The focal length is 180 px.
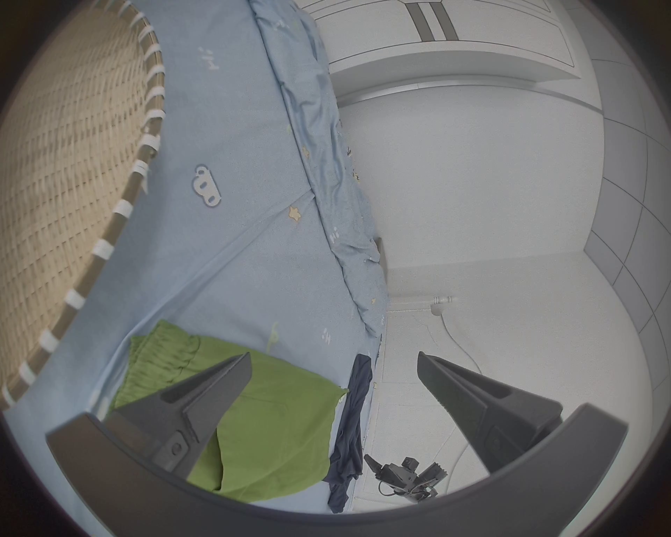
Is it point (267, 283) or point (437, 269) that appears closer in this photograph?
point (267, 283)

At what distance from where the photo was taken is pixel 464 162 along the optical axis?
1079mm

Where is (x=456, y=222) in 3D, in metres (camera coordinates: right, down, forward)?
(1.064, -0.413, 1.392)

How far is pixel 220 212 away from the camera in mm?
197

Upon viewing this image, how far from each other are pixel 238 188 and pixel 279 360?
0.882ft

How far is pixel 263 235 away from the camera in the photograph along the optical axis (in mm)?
269

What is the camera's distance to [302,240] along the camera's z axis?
0.378m

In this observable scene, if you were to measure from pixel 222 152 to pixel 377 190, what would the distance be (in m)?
1.394

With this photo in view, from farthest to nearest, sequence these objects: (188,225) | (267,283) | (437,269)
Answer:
(437,269) → (267,283) → (188,225)

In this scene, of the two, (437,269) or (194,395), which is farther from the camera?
(437,269)

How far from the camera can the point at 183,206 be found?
150mm

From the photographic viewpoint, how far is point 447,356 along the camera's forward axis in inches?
37.15

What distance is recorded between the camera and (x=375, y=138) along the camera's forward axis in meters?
1.156

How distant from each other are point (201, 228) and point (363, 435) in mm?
1065

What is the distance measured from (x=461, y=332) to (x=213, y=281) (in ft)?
4.492

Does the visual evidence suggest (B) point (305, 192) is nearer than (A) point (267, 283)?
No

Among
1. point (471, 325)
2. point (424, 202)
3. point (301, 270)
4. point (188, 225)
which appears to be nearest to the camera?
point (188, 225)

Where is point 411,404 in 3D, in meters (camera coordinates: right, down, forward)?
(0.419, 0.743, 0.806)

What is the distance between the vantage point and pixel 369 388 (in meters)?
0.853

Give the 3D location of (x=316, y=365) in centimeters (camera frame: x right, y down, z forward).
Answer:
(-4.4, 22.2, 38.5)

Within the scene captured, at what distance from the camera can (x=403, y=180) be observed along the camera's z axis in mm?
1300

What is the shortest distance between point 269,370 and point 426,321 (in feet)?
4.031

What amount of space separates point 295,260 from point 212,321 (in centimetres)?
19.6
